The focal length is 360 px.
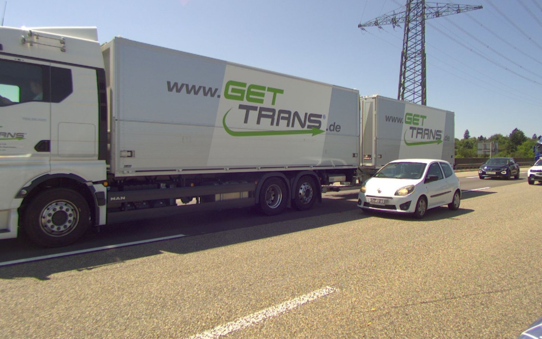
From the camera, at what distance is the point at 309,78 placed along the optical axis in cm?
1004

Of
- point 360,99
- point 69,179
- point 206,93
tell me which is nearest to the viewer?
point 69,179

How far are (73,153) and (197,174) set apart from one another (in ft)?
9.60

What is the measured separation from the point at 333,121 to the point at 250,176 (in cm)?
331

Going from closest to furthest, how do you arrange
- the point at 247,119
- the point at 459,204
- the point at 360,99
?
1. the point at 247,119
2. the point at 459,204
3. the point at 360,99

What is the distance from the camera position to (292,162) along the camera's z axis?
32.2ft

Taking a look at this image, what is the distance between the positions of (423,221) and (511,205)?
5191 millimetres

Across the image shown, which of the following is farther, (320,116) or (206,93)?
(320,116)

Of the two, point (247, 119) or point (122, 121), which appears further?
point (247, 119)

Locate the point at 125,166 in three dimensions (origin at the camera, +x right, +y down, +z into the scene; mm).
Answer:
(-2713, -50, 6491)

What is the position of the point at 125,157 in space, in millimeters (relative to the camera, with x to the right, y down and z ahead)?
(-2708, -216, 6479)

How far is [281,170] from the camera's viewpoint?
1023 cm

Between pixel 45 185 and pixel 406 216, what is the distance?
8154 mm

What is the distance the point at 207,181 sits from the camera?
8.38m

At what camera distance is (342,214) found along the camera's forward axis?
31.7 feet

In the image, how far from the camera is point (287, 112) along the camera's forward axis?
31.5 ft

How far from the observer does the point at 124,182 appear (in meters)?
7.12

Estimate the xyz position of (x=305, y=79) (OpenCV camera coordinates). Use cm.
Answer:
(96, -242, 1005)

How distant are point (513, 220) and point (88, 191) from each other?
9.43m

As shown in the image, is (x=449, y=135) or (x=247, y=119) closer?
(x=247, y=119)

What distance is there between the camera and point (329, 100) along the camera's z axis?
1087 cm

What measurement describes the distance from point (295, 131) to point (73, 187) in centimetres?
565

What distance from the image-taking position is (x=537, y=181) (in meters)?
22.2
